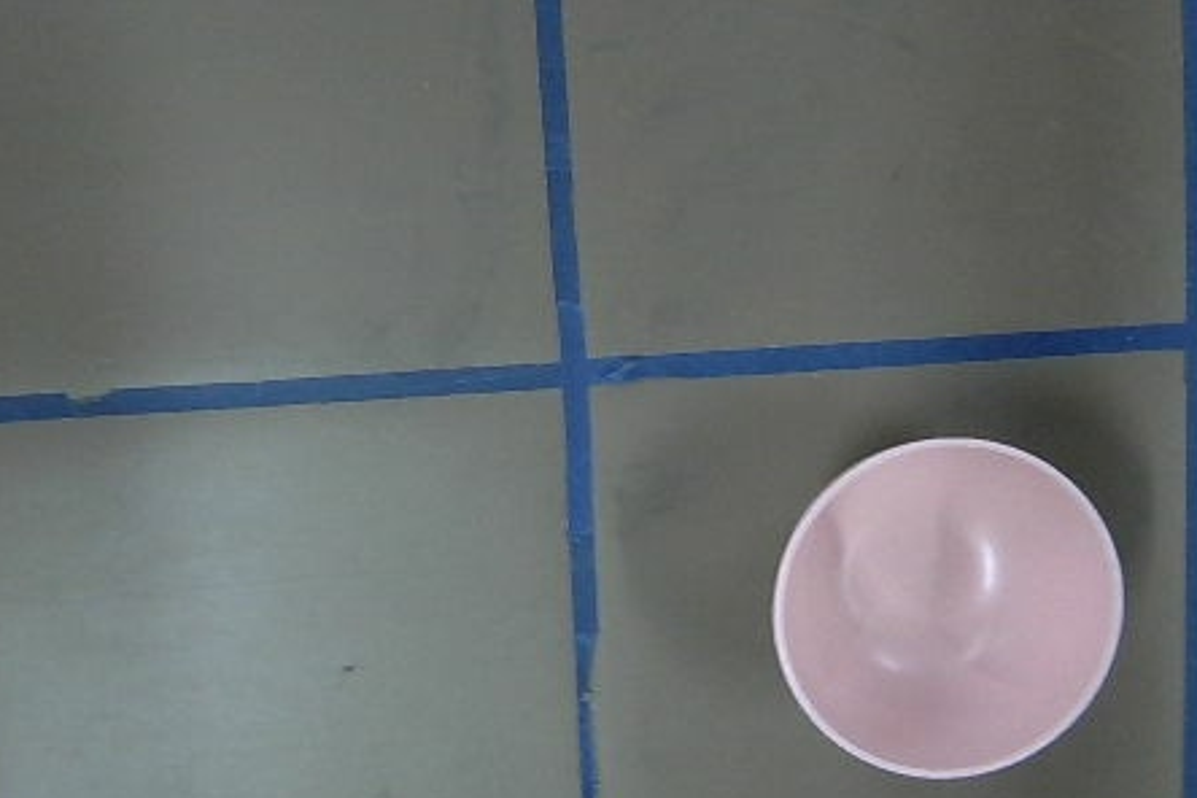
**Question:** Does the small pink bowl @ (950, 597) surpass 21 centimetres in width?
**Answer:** no

